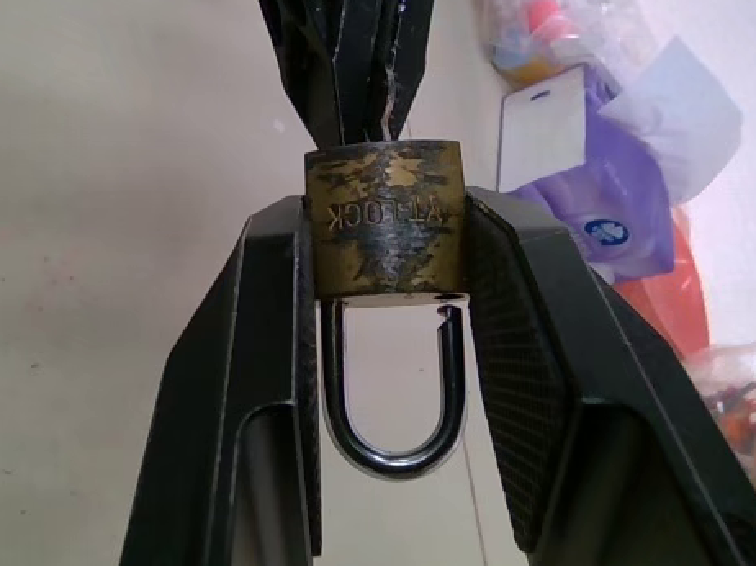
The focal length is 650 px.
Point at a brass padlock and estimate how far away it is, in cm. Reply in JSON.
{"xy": [383, 202], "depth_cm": 9.1}
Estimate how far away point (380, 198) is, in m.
0.09
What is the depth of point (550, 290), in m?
0.07
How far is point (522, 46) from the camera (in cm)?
40.0
